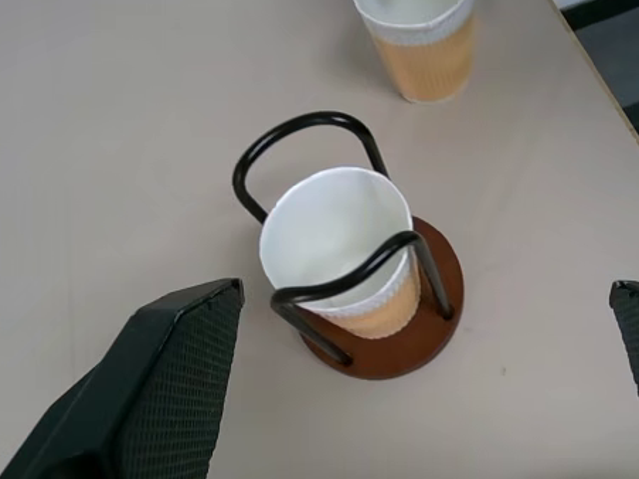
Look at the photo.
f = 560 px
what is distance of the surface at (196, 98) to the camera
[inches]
Approximately 16.9 inches.
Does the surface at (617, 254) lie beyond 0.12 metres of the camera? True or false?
True
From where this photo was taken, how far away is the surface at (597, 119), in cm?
Depth: 33.1 centimetres.
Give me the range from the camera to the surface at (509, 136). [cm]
Maybe 34.4 centimetres.
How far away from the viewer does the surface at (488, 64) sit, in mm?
I'd estimate 367 millimetres.
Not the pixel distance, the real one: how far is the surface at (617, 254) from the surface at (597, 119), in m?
About 0.088 metres.
